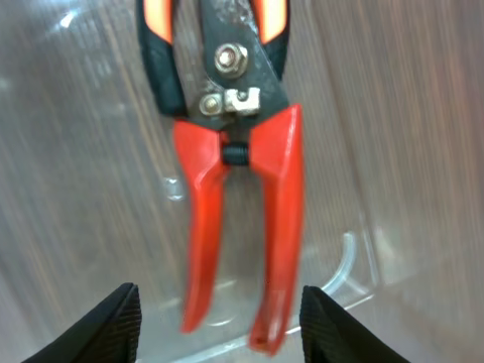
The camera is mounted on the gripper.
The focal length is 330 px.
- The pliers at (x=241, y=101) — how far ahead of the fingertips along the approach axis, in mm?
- Roughly 46 mm.
